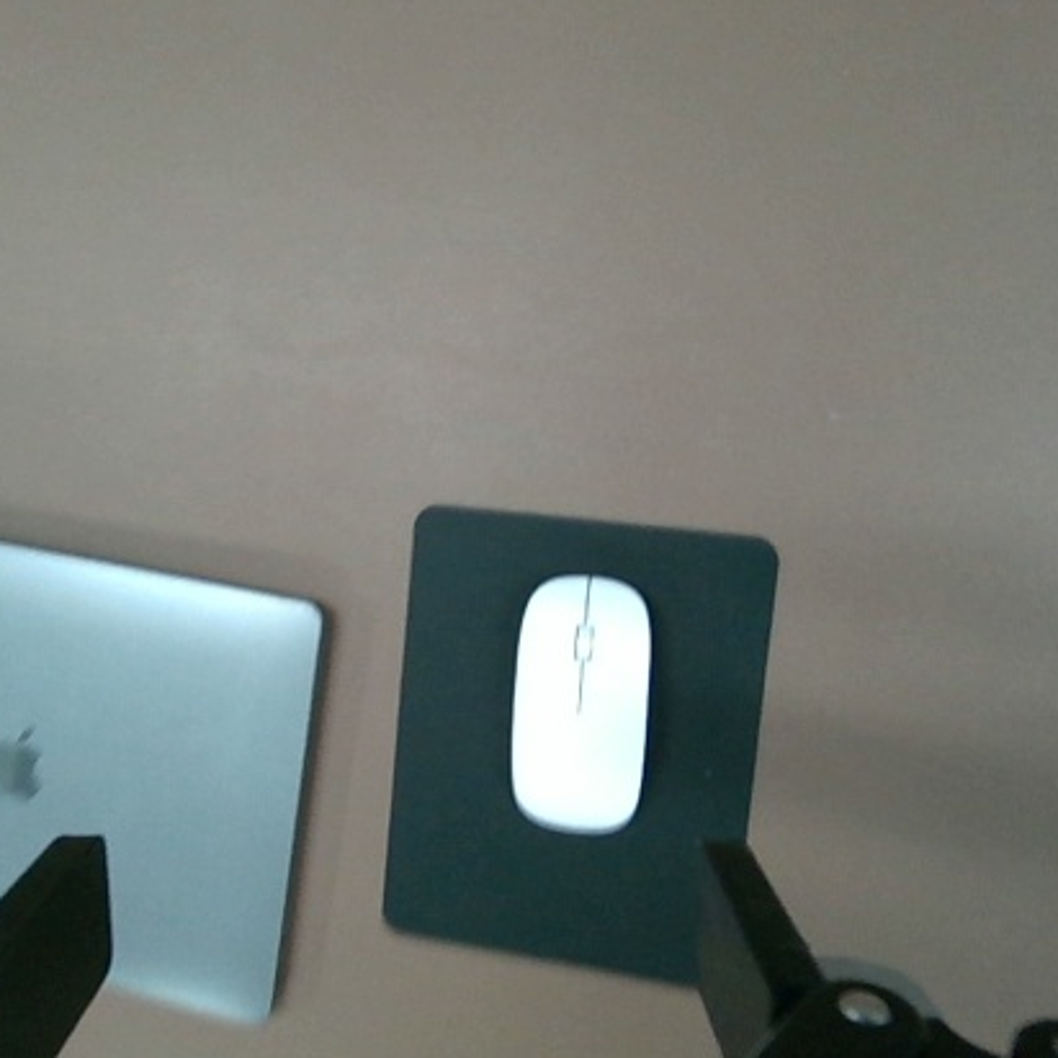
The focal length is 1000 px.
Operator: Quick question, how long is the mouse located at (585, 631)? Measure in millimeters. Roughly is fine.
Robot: 115
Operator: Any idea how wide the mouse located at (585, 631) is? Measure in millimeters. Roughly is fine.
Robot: 58
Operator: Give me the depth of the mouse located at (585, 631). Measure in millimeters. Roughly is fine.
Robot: 433
